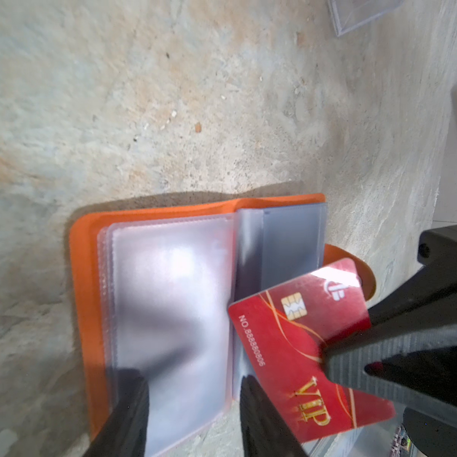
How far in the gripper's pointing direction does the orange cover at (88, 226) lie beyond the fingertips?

0.4 inches.

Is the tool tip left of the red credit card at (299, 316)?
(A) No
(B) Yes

B

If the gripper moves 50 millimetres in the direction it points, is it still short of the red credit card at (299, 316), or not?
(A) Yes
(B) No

B

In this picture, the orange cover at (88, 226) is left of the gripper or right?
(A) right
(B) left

B

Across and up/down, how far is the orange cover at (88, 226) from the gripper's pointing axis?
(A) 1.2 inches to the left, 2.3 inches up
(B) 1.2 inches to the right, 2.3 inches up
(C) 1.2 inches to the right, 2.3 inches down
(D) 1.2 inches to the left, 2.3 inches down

A

